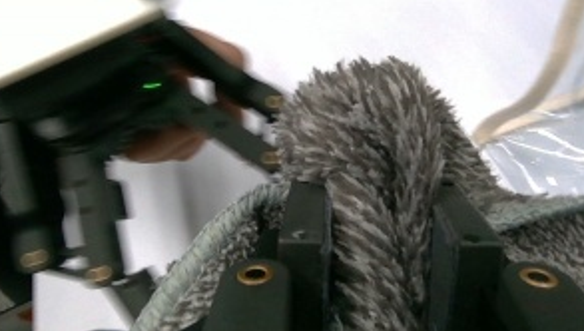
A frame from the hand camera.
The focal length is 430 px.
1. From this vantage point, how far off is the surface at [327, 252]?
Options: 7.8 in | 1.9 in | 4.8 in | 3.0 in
3.0 in
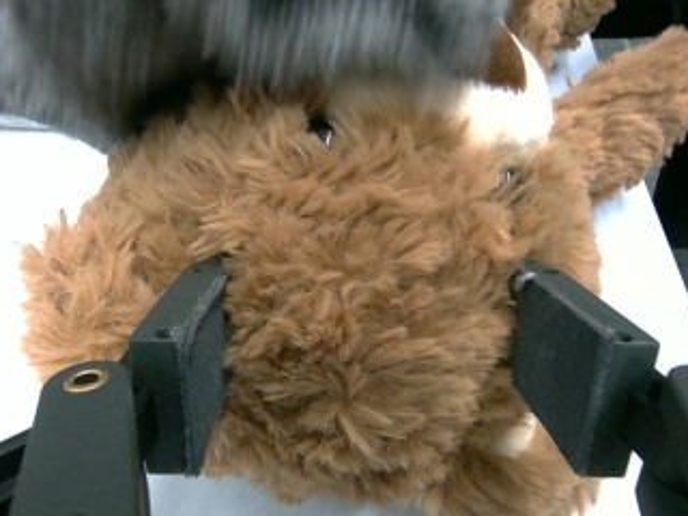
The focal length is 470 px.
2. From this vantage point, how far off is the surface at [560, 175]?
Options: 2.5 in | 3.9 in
3.9 in
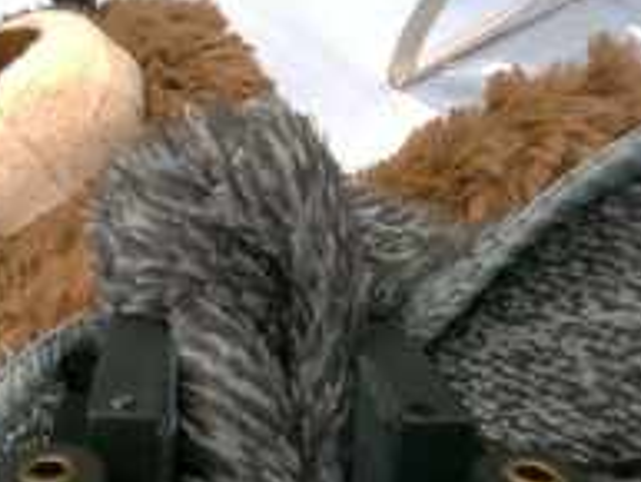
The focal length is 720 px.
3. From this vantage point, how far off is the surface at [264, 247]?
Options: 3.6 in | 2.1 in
3.6 in
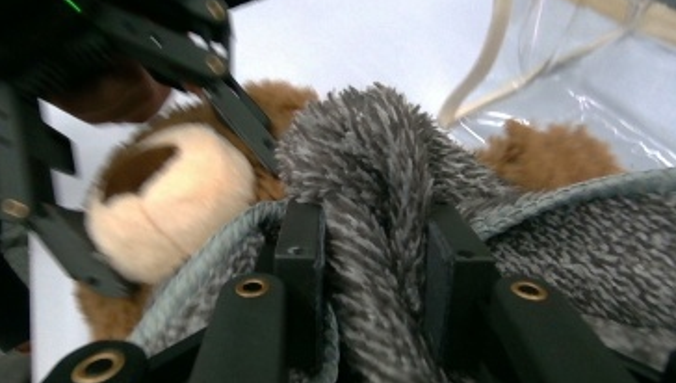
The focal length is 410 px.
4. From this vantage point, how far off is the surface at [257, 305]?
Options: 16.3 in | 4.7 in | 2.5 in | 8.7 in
2.5 in
